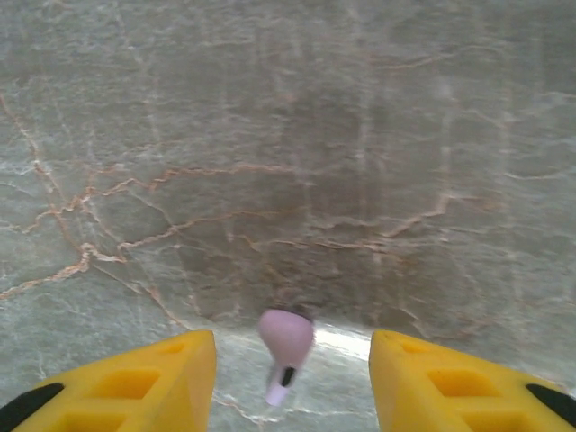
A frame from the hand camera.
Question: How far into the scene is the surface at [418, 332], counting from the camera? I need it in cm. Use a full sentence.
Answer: The distance between the camera and the surface at [418, 332] comes out to 10.2 cm.

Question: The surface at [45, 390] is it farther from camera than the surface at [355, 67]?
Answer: No

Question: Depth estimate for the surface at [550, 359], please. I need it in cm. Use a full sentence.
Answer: The range from the camera to the surface at [550, 359] is 10.0 cm.

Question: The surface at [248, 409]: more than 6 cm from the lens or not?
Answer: Yes

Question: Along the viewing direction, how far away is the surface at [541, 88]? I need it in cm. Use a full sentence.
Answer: The z-distance from the camera to the surface at [541, 88] is 8.5 cm.

